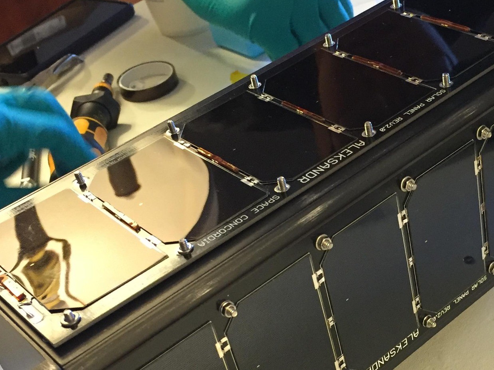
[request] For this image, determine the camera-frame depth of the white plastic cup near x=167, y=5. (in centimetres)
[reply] 75.1cm.
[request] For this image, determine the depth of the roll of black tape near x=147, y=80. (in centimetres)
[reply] 71.0cm.
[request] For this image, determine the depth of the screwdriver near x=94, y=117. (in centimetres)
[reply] 65.4cm.
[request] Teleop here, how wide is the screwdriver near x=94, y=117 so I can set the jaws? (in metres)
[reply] 0.032m.
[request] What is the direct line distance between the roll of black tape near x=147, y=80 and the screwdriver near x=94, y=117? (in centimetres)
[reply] 6.5cm.
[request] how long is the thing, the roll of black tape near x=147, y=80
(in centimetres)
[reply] 4.0cm.
